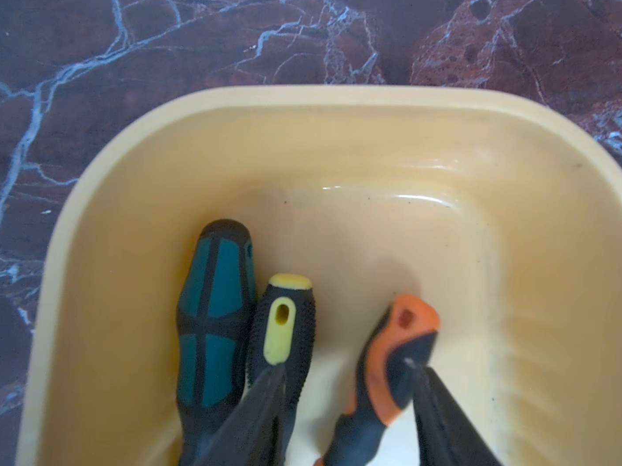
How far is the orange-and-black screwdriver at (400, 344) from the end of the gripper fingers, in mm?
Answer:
26 mm
